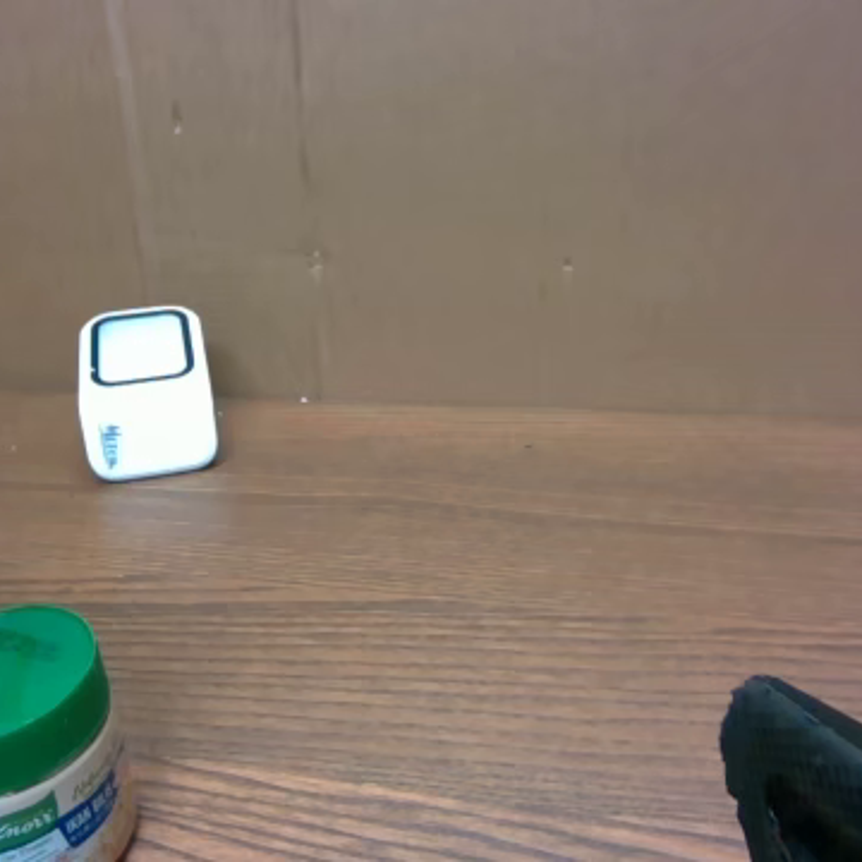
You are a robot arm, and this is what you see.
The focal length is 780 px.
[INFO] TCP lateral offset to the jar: Left by 10 centimeters
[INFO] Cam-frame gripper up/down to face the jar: Down
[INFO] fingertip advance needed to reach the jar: 10 centimeters
